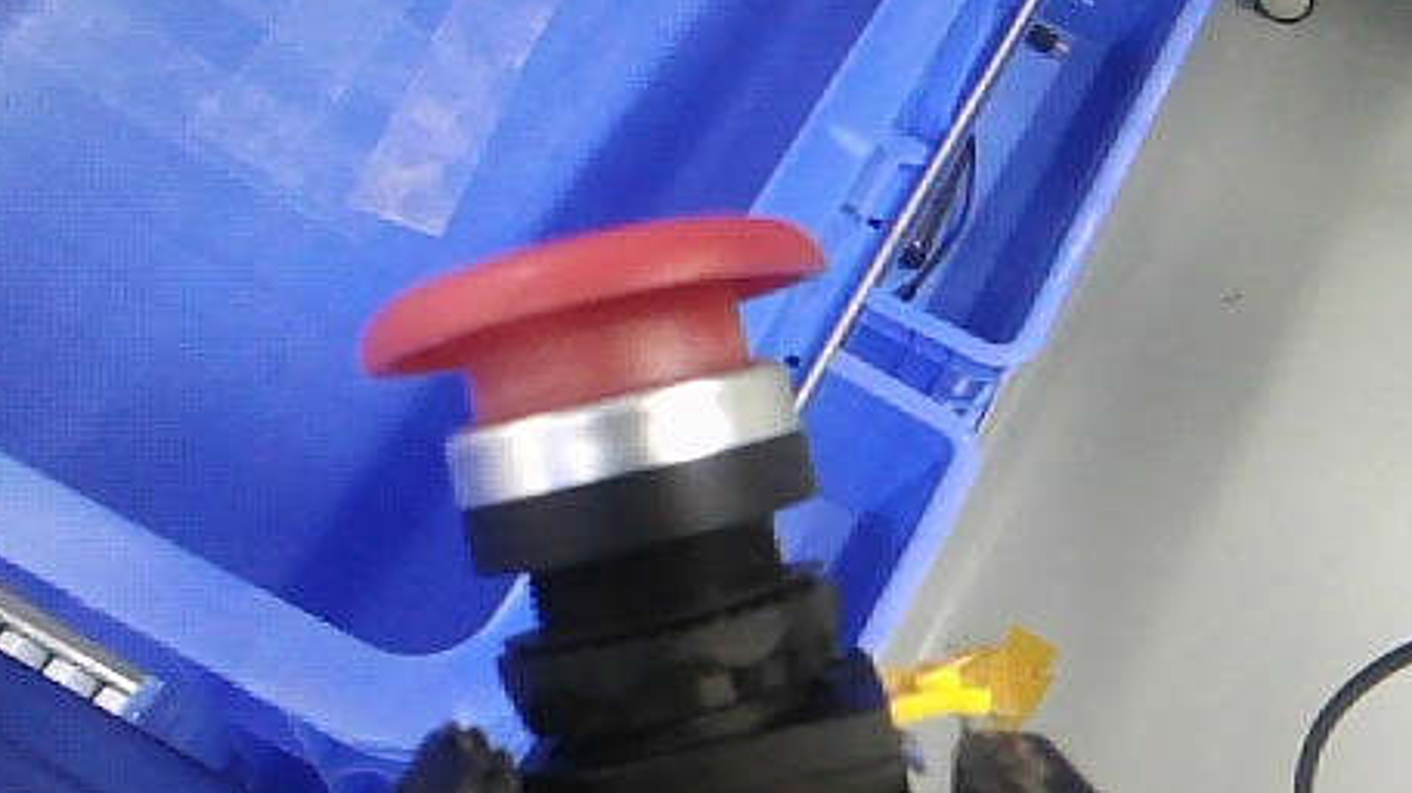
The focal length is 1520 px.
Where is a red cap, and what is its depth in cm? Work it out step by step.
Position in the image: (555, 326)
Opposite edges: (367, 367), (824, 266)
Size in the image = √((824 - 367)² + (367 - 266)²) = 468 px
True size ≈ 3.7 cm
Distance = focal length × true size / size in the image = 1520 × 3.7 / 468 = 12.0 cm
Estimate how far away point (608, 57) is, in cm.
51.7
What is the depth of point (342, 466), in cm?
44.4
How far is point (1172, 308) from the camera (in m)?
1.498
